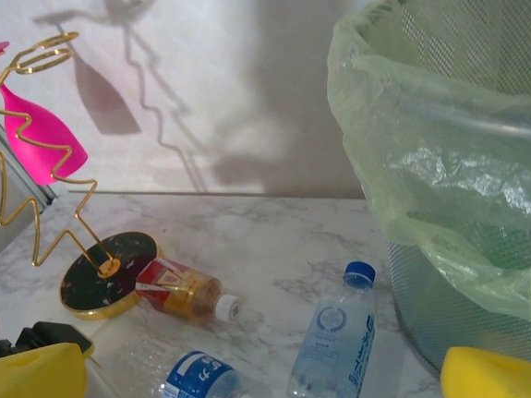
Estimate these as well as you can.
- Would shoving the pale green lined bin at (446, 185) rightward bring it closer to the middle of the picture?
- no
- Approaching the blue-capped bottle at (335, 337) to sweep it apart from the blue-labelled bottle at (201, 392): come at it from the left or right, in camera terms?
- left
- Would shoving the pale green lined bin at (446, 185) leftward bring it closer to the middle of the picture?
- yes
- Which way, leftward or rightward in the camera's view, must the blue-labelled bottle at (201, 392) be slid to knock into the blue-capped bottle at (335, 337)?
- rightward
